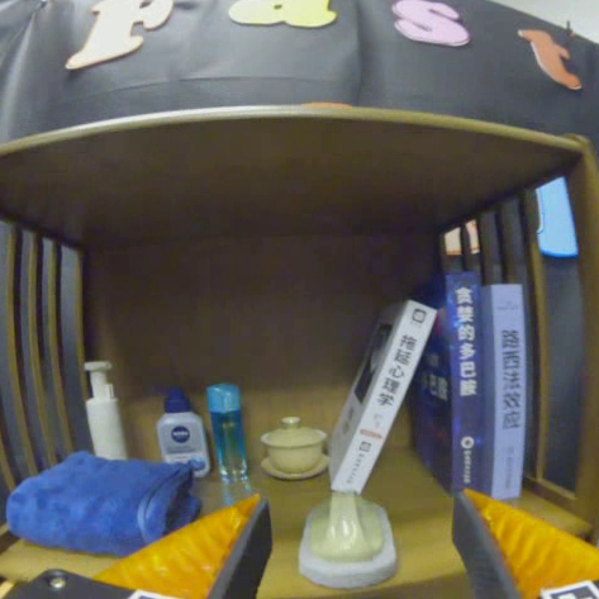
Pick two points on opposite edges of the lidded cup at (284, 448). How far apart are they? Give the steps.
Actual size: about 7.5 cm
Edges: (261, 448), (324, 448)
Size in the image = 324 - 261 = 63 px
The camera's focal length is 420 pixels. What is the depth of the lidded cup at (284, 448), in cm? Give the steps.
Depth = focal length * actual size / size in the image = 420 * 7.5 / 63 = 50.0 cm
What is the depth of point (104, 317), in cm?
50.6
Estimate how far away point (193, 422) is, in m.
0.48
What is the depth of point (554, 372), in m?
0.76
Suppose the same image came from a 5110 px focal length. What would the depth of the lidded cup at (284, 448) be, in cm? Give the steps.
Depth = focal length * actual size / size in the image = 5110 * 7.5 / 63 = 608.3 cm
